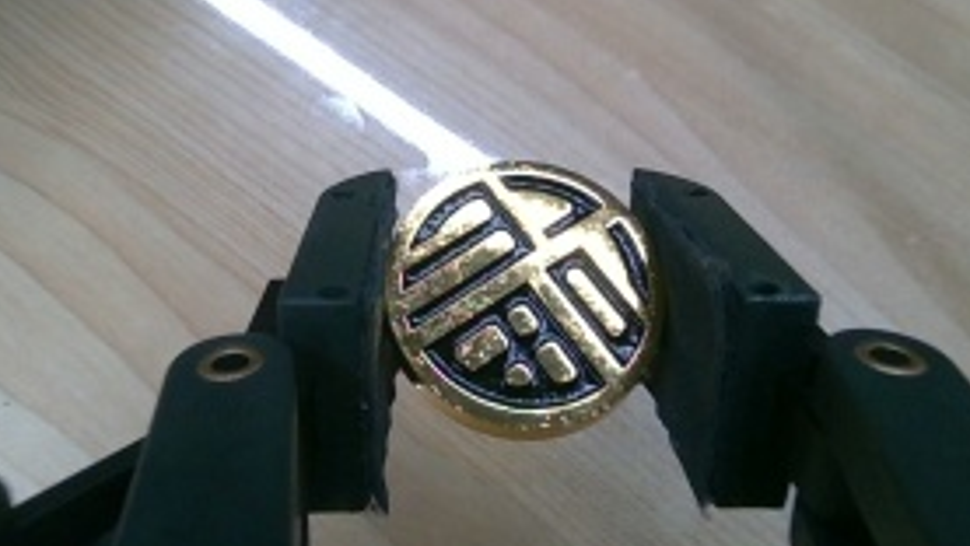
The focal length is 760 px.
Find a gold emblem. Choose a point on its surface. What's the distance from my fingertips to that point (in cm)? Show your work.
Where the fingertips would meet: at (507, 222), depth ≈ 11.2 cm
Gold emblem: at (523, 316), depth ≈ 8.4 cm
Ahead = object depth - fingertip depth = 8.4 - 11.2 = -2.8 cm
Right of the fingertips ≈ 0.0 cm
Down from the fingertips ≈ 0.9 cm
Straight-line distance = √(ahead² + right² + down²) = √((-2.8)² + 0.0² + 0.9²) = 2.9 cm
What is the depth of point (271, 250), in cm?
16.0
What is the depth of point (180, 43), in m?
0.180
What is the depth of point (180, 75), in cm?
17.7
